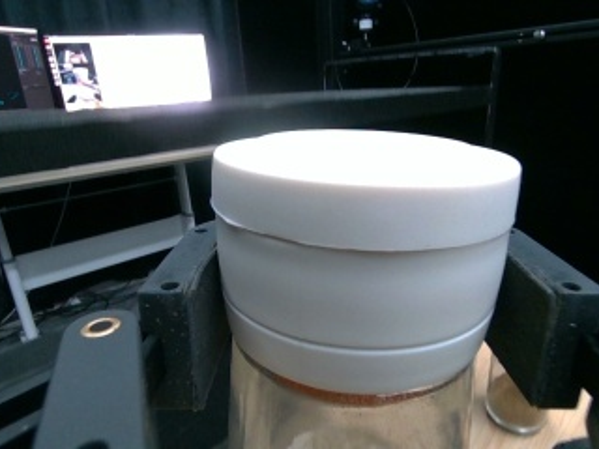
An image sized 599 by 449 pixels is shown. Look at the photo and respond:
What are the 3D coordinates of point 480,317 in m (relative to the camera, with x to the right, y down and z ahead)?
(0.032, 0.016, 0.071)

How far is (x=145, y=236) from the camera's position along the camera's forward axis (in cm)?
140.1

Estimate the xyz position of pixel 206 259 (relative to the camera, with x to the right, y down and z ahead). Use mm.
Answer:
(-19, 7, 84)

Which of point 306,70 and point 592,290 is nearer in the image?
point 592,290

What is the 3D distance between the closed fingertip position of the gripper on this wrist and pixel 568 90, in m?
1.055

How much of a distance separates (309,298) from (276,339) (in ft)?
0.037

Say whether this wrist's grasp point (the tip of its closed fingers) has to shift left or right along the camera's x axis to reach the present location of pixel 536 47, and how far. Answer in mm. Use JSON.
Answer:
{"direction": "right", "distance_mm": 555}

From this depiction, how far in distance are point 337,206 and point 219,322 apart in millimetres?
46

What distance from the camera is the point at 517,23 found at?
989 millimetres

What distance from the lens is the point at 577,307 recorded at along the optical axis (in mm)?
68

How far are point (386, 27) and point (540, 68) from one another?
0.529 metres

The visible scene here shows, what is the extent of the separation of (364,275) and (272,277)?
0.015 meters

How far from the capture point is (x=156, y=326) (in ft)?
0.239

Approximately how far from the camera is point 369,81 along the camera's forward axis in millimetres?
1379

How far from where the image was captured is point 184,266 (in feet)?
0.265

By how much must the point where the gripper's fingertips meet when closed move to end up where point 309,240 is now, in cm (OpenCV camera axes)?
(-1.1, -0.5, -5.3)

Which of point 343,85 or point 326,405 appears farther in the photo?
point 343,85

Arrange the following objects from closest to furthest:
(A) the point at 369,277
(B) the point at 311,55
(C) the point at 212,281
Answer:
(A) the point at 369,277
(C) the point at 212,281
(B) the point at 311,55

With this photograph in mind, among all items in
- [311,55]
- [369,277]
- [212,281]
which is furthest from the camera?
[311,55]

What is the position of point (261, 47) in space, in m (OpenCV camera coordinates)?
(-0.137, -0.635, 1.461)

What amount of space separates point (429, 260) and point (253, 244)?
0.028m

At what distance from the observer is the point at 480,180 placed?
0.060m

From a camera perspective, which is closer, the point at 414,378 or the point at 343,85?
the point at 414,378

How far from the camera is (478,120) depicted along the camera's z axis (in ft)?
3.625

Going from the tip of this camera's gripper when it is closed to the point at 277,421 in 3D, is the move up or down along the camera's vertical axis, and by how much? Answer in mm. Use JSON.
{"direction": "down", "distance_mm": 29}

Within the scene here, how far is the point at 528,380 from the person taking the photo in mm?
75
